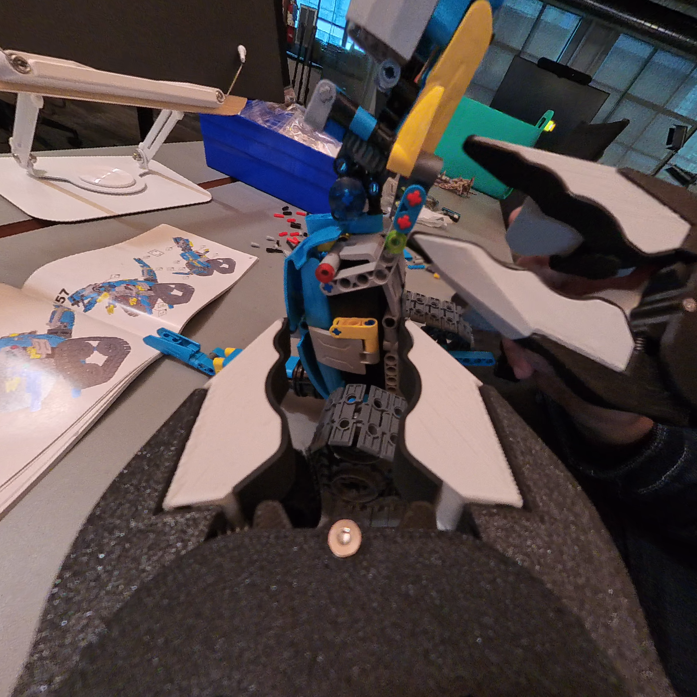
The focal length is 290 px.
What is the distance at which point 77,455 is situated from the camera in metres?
0.175

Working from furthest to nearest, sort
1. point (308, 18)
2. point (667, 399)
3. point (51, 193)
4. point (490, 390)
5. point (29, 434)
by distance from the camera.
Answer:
point (308, 18) → point (51, 193) → point (29, 434) → point (667, 399) → point (490, 390)

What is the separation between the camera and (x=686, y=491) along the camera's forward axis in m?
0.195

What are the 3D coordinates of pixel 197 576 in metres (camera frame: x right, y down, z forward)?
(-0.024, 0.036, 0.047)

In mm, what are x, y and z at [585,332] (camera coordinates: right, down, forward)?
(97, -7, 119)

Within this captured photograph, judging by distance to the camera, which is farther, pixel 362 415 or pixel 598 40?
pixel 598 40

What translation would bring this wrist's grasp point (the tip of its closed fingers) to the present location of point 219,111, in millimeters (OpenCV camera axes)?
(-169, -295, 230)

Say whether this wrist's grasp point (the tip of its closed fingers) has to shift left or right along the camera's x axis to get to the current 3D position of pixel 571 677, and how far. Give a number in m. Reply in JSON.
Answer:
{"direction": "right", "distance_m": 0.029}

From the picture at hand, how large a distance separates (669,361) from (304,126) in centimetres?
64.0

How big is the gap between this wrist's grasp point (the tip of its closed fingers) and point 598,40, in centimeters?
827.3

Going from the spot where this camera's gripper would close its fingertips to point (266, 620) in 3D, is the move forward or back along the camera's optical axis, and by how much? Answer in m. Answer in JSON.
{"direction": "back", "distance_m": 0.110}

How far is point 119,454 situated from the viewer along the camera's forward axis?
0.596ft

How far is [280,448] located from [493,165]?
149 millimetres

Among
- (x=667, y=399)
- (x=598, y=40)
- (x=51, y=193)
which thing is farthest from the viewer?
(x=598, y=40)

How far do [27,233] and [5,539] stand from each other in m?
0.299

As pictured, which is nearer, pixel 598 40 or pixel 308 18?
pixel 308 18

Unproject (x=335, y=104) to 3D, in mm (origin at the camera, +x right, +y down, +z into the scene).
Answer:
(-4, -86, 103)

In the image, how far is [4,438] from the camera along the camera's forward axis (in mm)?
164

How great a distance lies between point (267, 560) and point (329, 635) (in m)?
0.014

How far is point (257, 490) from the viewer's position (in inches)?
2.60

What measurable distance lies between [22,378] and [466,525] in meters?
0.261

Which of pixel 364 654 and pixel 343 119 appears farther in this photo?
pixel 343 119

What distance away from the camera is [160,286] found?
278mm

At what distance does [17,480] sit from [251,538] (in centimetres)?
19.5

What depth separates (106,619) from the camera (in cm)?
4.5

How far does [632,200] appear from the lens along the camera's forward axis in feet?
0.414

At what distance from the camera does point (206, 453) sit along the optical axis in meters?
0.070
